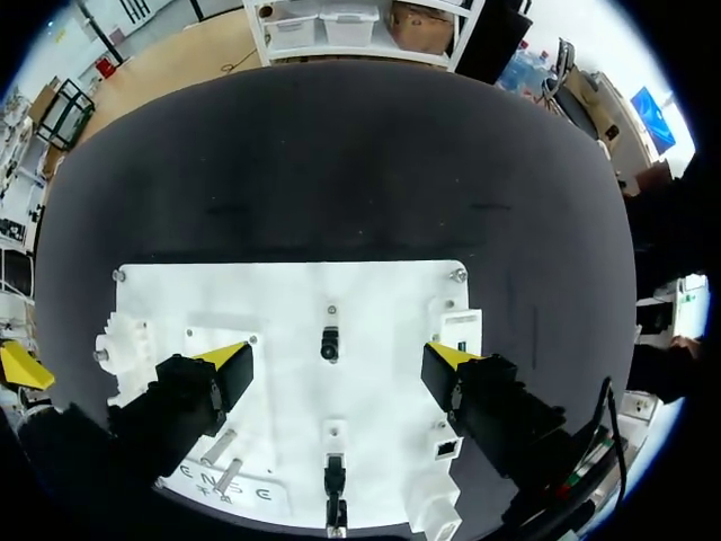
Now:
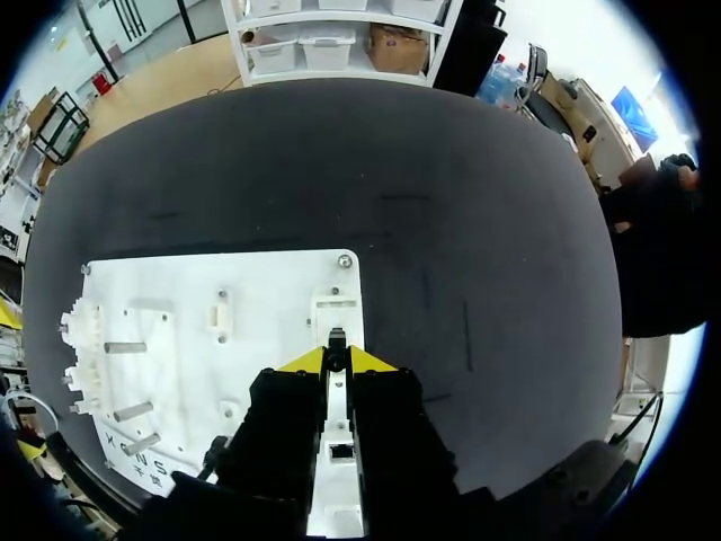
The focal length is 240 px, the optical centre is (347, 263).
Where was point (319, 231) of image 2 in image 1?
[427, 240]
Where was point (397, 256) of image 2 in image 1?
[492, 267]
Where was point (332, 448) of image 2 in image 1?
[440, 446]
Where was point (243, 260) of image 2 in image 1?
[352, 272]
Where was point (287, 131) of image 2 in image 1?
[374, 122]
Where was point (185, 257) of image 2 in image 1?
[271, 266]
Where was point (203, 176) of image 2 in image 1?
[277, 166]
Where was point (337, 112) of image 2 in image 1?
[421, 106]
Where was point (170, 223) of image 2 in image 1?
[240, 222]
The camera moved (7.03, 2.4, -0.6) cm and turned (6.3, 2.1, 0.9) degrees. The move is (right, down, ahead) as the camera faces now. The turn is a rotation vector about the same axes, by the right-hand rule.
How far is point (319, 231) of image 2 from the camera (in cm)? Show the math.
In image 1: (427, 240)
Lens distortion: small
With the camera's turn undone = (427, 240) rotated by (-6.3, -2.1, -0.9) degrees = (417, 265)
Shift in x = 417 - 319 = 98 px
Pixels from centre = 417 - 347 = 70 px
Depth = (focal length * move right - pixels from centre * move ahead) / shift = (240 * 7.03 - 70 * (-0.6)) / 98 = (1687.2 - (-42)) / 98 = 1729.2 / 98 = 17.6 cm
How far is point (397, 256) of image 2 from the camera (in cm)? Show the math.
In image 1: (492, 267)
Lens distortion: too large to triangulate
Depth: about 16.8 cm
